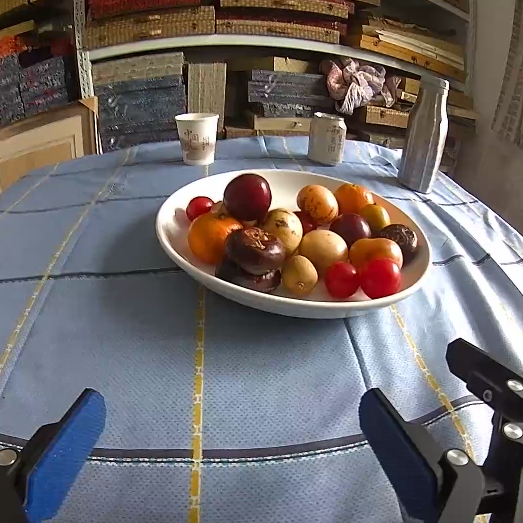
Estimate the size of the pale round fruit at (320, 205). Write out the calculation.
True size: about 3.9 cm
Endpoints: (302, 188), (335, 218)
Size in pixels = sqrt((335 - 302)^2 + (218 - 188)^2) = 45 px
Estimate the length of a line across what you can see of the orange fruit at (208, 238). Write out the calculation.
True size: about 4.0 cm
Endpoints: (197, 258), (222, 214)
Size in pixels = sqrt((222 - 197)^2 + (258 - 214)^2) = 51 px
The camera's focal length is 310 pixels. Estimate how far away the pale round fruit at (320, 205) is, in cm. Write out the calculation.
Distance = focal length * true size / size in pixels = 310 * 3.9 / 45 = 26.9 cm
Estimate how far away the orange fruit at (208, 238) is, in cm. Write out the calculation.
Distance = focal length * true size / size in pixels = 310 * 4.0 / 51 = 24.3 cm
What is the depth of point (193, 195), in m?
0.322
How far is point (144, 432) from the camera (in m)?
0.163
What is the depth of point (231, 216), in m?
0.246
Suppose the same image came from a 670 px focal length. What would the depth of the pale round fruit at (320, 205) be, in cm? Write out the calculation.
Distance = focal length * true size / size in pixels = 670 * 3.9 / 45 = 58.1 cm
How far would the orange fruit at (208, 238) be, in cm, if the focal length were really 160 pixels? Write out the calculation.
Distance = focal length * true size / size in pixels = 160 * 4.0 / 51 = 12.5 cm
